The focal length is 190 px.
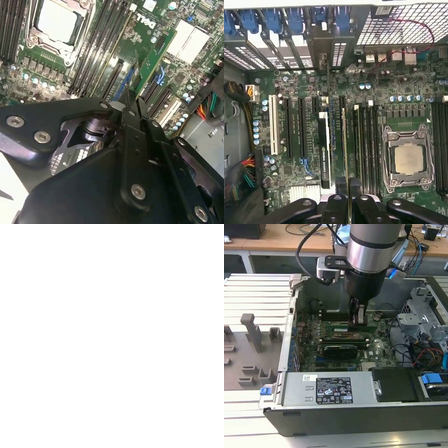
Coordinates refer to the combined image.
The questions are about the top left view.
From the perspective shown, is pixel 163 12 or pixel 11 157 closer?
pixel 11 157

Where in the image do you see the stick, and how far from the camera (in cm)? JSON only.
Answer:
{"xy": [150, 63], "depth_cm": 16.7}

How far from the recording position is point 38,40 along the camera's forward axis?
9.83 inches

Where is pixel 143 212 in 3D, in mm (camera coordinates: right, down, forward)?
(11, 34, 61)

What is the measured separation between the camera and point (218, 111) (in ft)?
0.745

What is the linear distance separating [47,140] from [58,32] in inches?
8.08

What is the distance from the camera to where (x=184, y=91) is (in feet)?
0.897

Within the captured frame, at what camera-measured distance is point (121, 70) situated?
0.267 meters

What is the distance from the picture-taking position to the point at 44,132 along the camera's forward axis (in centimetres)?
7.8

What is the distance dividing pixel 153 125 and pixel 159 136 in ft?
0.048

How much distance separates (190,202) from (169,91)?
8.51 inches

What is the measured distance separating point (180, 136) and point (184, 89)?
8.0 cm

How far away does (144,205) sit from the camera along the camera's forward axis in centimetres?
6.2

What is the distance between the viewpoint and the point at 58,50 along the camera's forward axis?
0.836 ft

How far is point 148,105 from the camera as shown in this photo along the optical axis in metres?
0.291

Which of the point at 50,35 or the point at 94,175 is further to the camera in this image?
the point at 50,35

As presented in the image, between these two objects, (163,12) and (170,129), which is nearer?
(163,12)

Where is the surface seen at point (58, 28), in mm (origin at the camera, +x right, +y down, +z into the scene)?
(-68, -107, 237)
